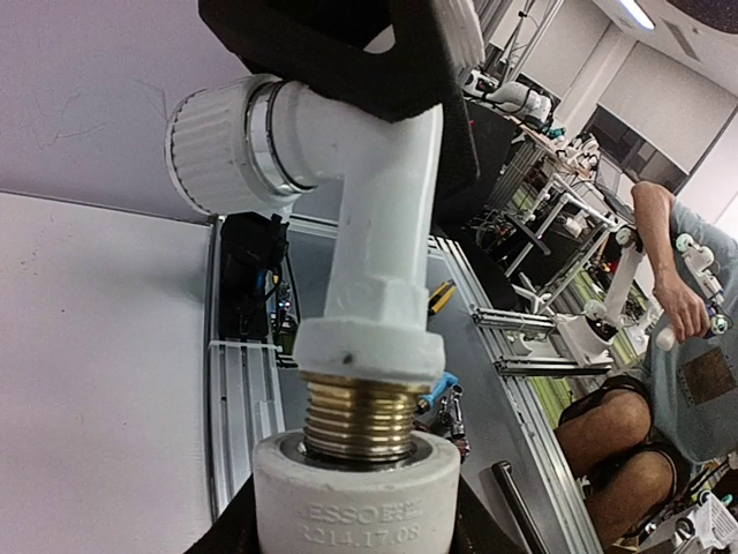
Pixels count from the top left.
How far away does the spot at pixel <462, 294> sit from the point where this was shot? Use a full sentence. The spot at pixel <462, 294> appears at a camera distance of 82.3 centimeters.
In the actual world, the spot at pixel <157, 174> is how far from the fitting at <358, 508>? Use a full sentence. As the crow flies, the spot at pixel <157, 174> to the fitting at <358, 508> is 67.2 centimeters.
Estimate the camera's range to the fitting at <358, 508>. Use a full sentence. From the viewpoint of this photo, the fitting at <358, 508> is 5.4 centimeters away.
